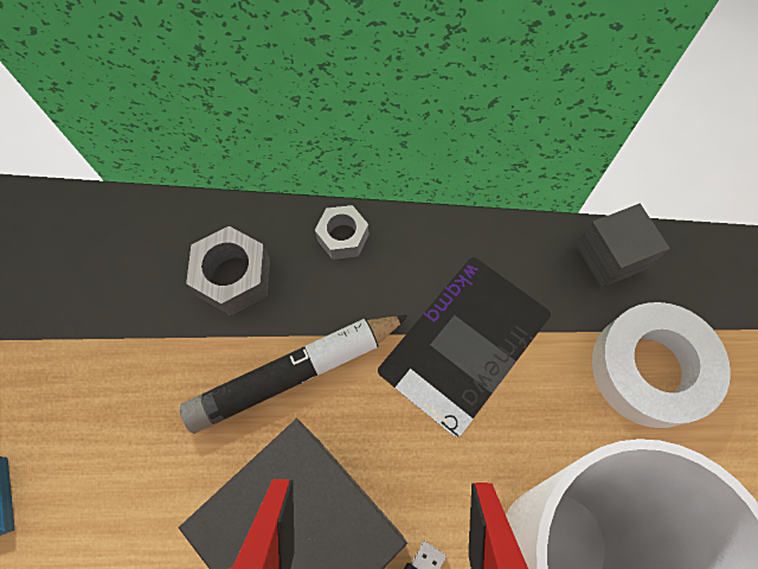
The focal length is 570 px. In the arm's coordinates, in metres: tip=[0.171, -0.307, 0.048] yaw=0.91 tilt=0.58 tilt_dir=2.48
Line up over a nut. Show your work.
Nut: at (341, 219)
Where the gripper would land: (382, 514)
Offset right in the image ≈ -0.025 m
Offset up in the image ≈ 0.154 m
Image right, in the arm's axes = (cos(yaw), sin(yaw)) = (cos(0.91), sin(0.91)) = (0.614, 0.790)
Image up, in the arm's axes = (-sin(yaw), cos(yaw)) = (-0.790, 0.614)
Move = offset right · image right + offset up · image up = -0.025 · (0.614, 0.790) + 0.154 · (-0.790, 0.614) = (-0.137, 0.075) m
New position = tip + move = (0.171, -0.307) + (-0.137, 0.075) = (0.034, -0.232) m
Distance to move = √((-0.137)² + 0.075²) = 0.156 m
Lined up before the move (within 0.02 m)? 0.156 ≥ 0.02, so no
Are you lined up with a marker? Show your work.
Marker: at (286, 372)
Where the gripper would land: (382, 514)
Offset right in the image ≈ -0.049 m
Offset up in the image ≈ 0.065 m
Image right, in the arm's axes = (cos(yaw), sin(yaw)) = (cos(0.91), sin(0.91)) = (0.614, 0.790)
Image up, in the arm's axes = (-sin(yaw), cos(yaw)) = (-0.790, 0.614)
Move = offset right · image right + offset up · image up = -0.049 · (0.614, 0.790) + 0.065 · (-0.790, 0.614) = (-0.081, 0.001) m
New position = tip + move = (0.171, -0.307) + (-0.081, 0.001) = (0.090, -0.306) m
Distance to move = √((-0.081)² + 0.001²) = 0.081 m
Lined up (within 0.02 m)? 0.081 ≥ 0.02, so no
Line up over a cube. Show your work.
Cube: at (621, 244)
Where the gripper would land: (382, 514)
Offset right in the image ≈ 0.121 m
Offset up in the image ≈ 0.130 m
Image right, in the arm's axes = (cos(yaw), sin(yaw)) = (cos(0.91), sin(0.91)) = (0.614, 0.790)
Image up, in the arm's axes = (-sin(yaw), cos(yaw)) = (-0.790, 0.614)
Move = offset right · image right + offset up · image up = 0.121 · (0.614, 0.790) + 0.130 · (-0.790, 0.614) = (-0.028, 0.175) m
New position = tip + move = (0.171, -0.307) + (-0.028, 0.175) = (0.143, -0.132) m
Distance to move = √((-0.028)² + 0.175²) = 0.177 m
Lined up before the move (within 0.02 m)? 0.177 ≥ 0.02, so no
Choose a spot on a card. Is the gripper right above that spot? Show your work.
Card: at (463, 345)
Where the gripper would land: (382, 514)
Offset right in the image ≈ 0.042 m
Offset up in the image ≈ 0.083 m
Image right, in the arm's axes = (cos(yaw), sin(yaw)) = (cos(0.91), sin(0.91)) = (0.614, 0.790)
Image up, in the arm's axes = (-sin(yaw), cos(yaw)) = (-0.790, 0.614)
Move = offset right · image right + offset up · image up = 0.042 · (0.614, 0.790) + 0.083 · (-0.790, 0.614) = (-0.040, 0.084) m
New position = tip + move = (0.171, -0.307) + (-0.040, 0.084) = (0.131, -0.223) m
Distance to move = √((-0.040)² + 0.084²) = 0.093 m
Lined up (within 0.02 m)? 0.093 ≥ 0.02, so no
